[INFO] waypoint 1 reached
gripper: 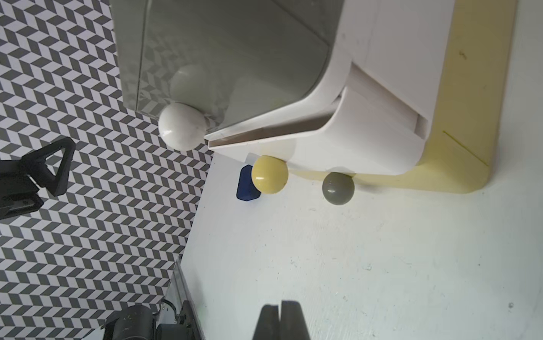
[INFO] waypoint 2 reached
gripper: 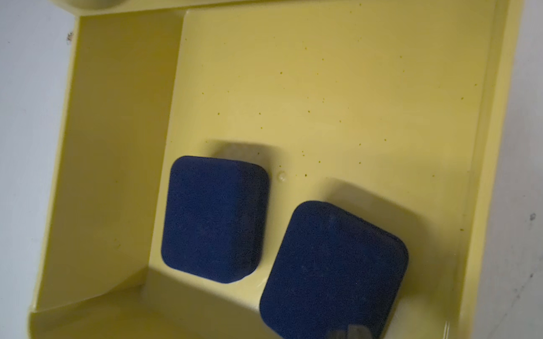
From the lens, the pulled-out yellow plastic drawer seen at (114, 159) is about 0.182 m away.
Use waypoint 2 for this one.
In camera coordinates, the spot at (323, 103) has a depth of 0.143 m.
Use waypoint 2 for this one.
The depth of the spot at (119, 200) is 0.186 m.
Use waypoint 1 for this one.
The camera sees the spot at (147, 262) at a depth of 0.712 m.
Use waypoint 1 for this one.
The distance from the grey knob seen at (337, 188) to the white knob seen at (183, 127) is 0.120 m.
